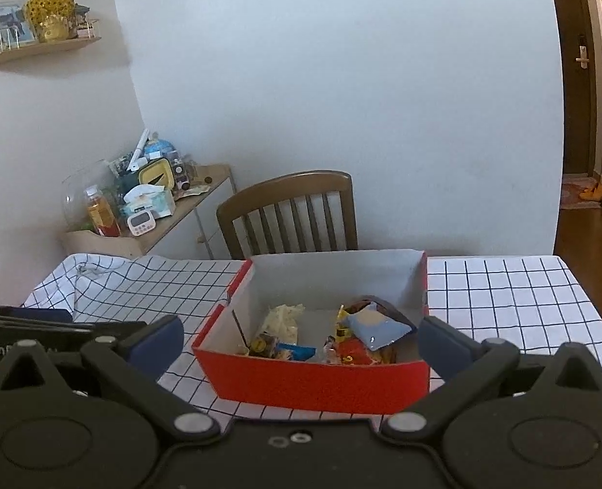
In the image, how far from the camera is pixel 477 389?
2.57 inches

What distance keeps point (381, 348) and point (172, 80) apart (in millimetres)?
1286

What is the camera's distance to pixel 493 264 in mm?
601

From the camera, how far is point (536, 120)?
1.02m

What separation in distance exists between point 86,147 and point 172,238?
48.5 centimetres

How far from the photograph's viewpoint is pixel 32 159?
2.796ft

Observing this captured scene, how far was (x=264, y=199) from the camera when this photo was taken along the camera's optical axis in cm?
116.3

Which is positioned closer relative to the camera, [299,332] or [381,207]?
[299,332]

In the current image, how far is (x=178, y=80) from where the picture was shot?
1.25 meters

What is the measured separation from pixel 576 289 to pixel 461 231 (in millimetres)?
852

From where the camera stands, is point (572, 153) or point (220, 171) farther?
point (572, 153)

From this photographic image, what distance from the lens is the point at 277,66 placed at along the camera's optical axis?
3.792ft

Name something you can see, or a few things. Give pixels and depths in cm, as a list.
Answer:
- wooden chair [290, 215]: 125.4 cm
- checked tablecloth [504, 293]: 53.2 cm
- red cardboard box [319, 382]: 38.0 cm
- cream packet [283, 319]: 53.5 cm
- pale blue packet [375, 328]: 43.5 cm

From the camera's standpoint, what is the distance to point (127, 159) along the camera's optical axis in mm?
1226

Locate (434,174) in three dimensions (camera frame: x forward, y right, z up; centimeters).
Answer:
(122.4, 48.1, 25.1)

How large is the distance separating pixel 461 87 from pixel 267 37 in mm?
683

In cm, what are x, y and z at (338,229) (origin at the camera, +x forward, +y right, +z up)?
(128.1, 13.3, 5.2)

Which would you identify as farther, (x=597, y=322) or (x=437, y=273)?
(x=437, y=273)
